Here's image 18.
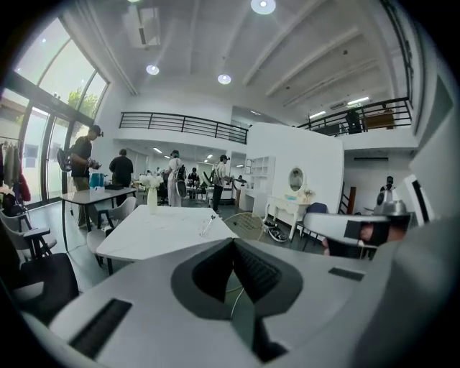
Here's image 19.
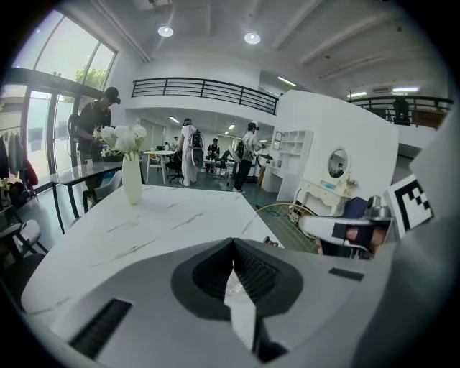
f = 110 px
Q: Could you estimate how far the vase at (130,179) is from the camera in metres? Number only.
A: 0.31
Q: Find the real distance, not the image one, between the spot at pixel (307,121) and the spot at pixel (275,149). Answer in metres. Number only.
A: 1.28
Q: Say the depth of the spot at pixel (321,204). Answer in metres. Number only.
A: 1.90
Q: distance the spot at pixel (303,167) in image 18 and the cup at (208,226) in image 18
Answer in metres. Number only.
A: 2.51
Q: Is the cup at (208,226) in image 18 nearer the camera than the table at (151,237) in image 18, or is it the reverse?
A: table
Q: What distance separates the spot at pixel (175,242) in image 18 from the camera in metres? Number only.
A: 0.46
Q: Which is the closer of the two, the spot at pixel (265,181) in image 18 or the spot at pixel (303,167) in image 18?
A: spot at pixel (303,167) in image 18
